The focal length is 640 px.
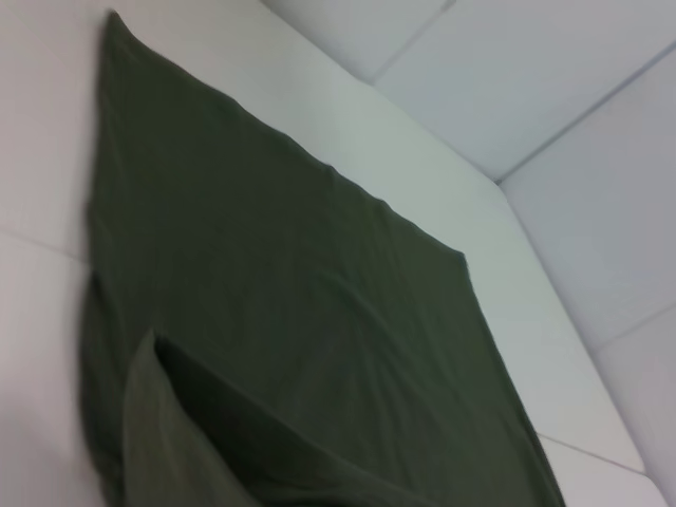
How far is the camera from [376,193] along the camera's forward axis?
30.03 inches

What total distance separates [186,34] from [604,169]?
0.745 m

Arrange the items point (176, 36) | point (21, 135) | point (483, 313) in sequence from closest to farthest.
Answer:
point (21, 135), point (176, 36), point (483, 313)

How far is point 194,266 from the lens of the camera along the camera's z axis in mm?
441

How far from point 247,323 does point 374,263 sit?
8.85 inches

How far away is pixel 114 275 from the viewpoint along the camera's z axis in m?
0.383

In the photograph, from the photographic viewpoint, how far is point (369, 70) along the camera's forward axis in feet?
3.257

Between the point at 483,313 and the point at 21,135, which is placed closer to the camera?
the point at 21,135

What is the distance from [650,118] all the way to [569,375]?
0.461m

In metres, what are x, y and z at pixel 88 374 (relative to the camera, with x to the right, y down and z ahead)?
(-0.125, 0.060, 0.334)

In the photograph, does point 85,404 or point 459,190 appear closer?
point 85,404

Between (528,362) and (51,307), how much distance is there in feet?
2.010

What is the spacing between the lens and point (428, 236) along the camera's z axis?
0.790 m

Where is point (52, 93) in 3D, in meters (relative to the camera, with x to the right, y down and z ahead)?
(-0.191, -0.113, 0.445)

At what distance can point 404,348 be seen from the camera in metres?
0.584

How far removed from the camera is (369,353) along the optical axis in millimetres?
537

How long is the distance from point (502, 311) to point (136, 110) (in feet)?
1.770

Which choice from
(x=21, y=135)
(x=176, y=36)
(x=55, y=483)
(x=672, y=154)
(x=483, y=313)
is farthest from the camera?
(x=672, y=154)

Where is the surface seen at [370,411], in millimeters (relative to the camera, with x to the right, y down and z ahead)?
(30, 117, 488)

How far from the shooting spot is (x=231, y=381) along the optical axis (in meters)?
0.401

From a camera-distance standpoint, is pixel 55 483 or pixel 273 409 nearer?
pixel 55 483

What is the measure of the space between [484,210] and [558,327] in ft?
0.721

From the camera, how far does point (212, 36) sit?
690 millimetres
